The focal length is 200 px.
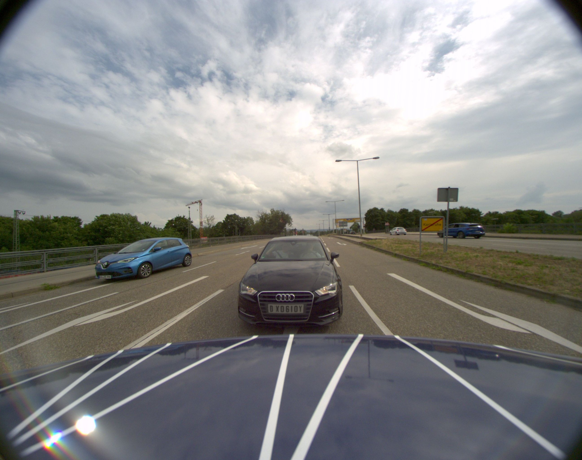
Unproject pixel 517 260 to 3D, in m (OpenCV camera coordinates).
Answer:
(7.52, 0.95, 6.83)

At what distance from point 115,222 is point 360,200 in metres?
76.2

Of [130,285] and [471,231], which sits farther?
[471,231]

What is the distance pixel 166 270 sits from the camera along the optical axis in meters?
9.08

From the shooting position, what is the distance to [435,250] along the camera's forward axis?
1060cm

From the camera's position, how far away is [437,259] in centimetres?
855

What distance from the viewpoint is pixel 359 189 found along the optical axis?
26.6 metres

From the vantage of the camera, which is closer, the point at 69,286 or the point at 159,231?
the point at 69,286

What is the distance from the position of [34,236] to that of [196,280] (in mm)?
83619

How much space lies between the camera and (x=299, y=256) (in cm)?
602

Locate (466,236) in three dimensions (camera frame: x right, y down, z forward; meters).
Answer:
(17.37, 0.43, 20.33)

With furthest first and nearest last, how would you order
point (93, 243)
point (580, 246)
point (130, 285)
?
point (93, 243)
point (580, 246)
point (130, 285)

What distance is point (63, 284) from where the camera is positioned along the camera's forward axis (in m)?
7.49

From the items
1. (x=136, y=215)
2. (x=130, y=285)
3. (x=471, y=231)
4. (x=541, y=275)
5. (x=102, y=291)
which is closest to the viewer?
(x=541, y=275)

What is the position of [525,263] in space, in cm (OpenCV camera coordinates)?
(736, 98, 645)

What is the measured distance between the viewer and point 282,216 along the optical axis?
70347mm

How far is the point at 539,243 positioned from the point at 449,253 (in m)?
11.3

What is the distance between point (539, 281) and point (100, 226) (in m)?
89.8

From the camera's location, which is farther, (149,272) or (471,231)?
(471,231)

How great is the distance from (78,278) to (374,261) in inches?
518

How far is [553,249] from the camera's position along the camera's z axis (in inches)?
412

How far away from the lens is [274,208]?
72.0 meters

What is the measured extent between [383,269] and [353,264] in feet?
5.45
